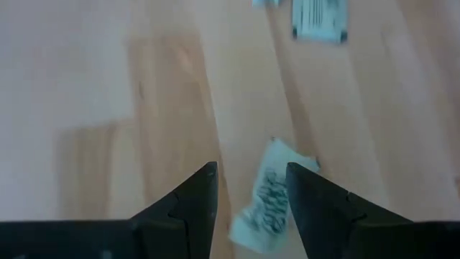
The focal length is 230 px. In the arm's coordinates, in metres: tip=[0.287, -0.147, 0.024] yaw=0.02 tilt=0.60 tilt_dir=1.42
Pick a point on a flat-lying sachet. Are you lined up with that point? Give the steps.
Flat-lying sachet: at (269, 206)
Where the gripper would land, going straight down: (247, 174)
Error right in the image ≈ 0.011 m
Error up in the image ≈ -0.016 m
Image right, in the arm's axes = (cos(yaw), sin(yaw)) = (cos(0.02), sin(0.02)) = (1.000, 0.020)
Image up, in the arm's axes = (-sin(yaw), cos(yaw)) = (-0.020, 1.000)
Move = error right × image right + error up × image up = 0.011 × (1.000, 0.020) + (-0.016) × (-0.020, 1.000) = (0.011, -0.016) m
New position = tip + move = (0.287, -0.147) + (0.011, -0.016) = (0.298, -0.163) m
Distance to move = √(0.011² + (-0.016)²) = 0.019 m
Lined up (within 0.02 m)? 0.019 < 0.02, so yes
